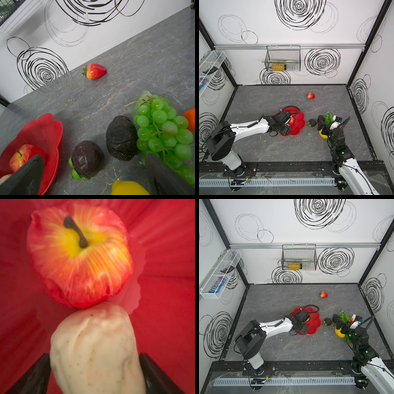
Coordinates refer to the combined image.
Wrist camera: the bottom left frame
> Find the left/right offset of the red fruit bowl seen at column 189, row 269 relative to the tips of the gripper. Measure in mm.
84 mm right
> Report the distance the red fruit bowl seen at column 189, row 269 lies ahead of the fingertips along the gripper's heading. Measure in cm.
4.3 cm
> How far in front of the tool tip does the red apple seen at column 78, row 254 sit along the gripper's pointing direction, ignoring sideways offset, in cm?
0.5 cm
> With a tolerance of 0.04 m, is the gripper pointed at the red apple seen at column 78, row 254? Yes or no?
No
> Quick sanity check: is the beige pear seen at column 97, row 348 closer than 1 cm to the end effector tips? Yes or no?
No
